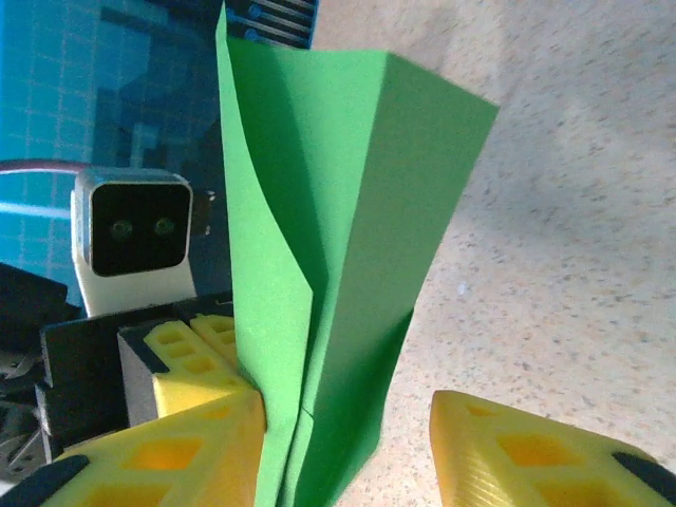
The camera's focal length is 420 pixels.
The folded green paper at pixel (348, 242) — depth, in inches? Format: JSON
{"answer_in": 3.9}
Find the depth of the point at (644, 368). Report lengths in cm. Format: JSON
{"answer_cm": 18.7}
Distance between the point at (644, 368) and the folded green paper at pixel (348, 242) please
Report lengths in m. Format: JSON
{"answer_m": 0.172}
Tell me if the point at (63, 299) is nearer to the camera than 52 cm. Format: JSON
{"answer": true}
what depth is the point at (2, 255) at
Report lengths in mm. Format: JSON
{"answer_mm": 591}
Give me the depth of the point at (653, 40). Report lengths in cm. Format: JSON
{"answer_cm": 19.8}
